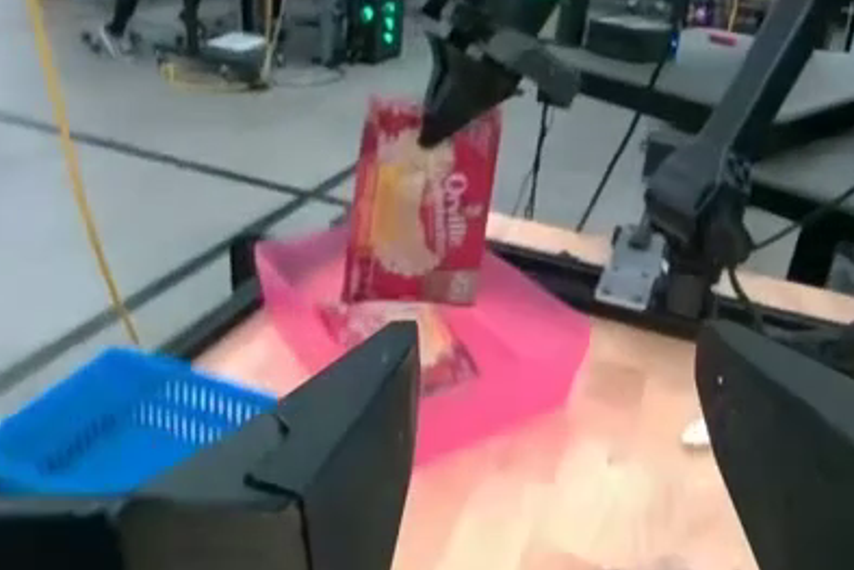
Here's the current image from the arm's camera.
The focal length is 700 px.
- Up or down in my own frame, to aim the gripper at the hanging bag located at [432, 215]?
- down
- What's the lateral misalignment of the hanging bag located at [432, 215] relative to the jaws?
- left 5.4 centimeters
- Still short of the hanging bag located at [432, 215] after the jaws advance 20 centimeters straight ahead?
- yes
